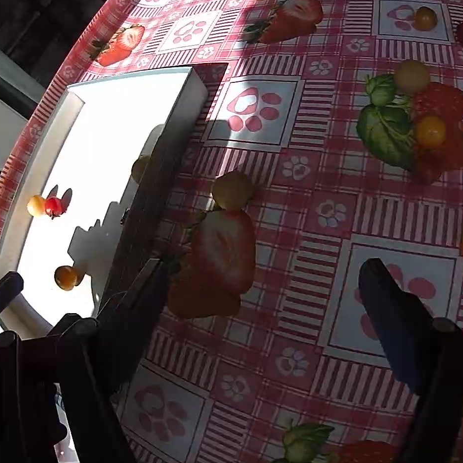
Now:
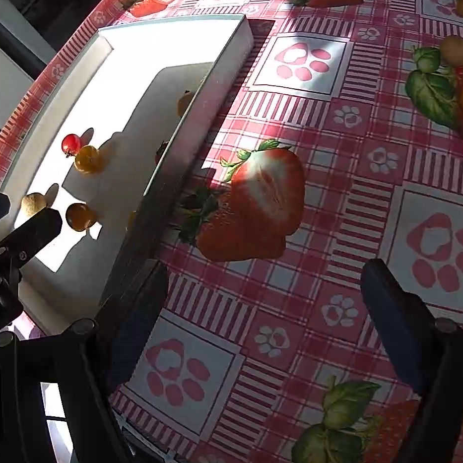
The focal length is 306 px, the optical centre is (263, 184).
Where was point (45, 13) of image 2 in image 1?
[31, 49]
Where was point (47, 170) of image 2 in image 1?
[36, 232]
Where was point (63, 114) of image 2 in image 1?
[45, 175]
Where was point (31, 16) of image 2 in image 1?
[17, 55]
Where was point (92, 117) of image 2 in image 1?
[70, 177]
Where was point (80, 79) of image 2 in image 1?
[57, 138]
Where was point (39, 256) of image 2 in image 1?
[39, 311]
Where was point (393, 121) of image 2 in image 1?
[342, 169]
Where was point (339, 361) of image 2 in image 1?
[294, 406]
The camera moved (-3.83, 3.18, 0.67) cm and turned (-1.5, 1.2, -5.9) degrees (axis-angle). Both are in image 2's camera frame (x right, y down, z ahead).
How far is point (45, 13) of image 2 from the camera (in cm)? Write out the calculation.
Match in image 1: (31, 49)
Lens distortion: too large to triangulate
Depth by eye ≈ 122.3 cm
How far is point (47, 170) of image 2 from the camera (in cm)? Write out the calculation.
Match in image 1: (36, 232)
Lens distortion: too large to triangulate
Depth by eye ≈ 26.5 cm
